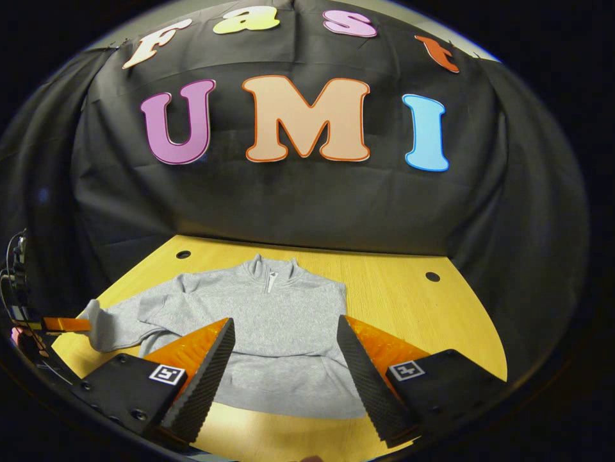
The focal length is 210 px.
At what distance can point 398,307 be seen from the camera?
0.454 m

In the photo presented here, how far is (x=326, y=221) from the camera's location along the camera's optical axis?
65.3cm

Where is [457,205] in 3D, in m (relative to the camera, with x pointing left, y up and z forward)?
(-0.555, 0.108, 0.603)

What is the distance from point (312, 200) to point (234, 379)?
1.842 ft

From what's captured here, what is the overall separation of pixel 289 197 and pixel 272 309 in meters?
0.374

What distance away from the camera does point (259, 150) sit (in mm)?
544

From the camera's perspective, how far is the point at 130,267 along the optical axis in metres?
0.626

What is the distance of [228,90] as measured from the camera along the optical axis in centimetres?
43.2

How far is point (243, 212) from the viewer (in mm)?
649

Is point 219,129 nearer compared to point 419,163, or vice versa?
point 219,129

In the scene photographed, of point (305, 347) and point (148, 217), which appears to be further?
point (148, 217)

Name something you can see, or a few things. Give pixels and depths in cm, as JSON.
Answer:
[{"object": "black cloth wall", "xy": [290, 205], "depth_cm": 63.4}, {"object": "tabletop", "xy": [438, 307], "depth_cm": 44.1}]

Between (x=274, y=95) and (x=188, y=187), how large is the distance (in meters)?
0.435

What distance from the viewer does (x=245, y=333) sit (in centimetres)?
33.5

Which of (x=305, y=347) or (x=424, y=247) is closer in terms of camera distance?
(x=305, y=347)

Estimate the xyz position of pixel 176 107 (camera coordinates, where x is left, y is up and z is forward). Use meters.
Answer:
(0.391, 0.449, 0.429)

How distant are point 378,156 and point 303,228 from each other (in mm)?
354

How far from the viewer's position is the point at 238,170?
0.577 metres
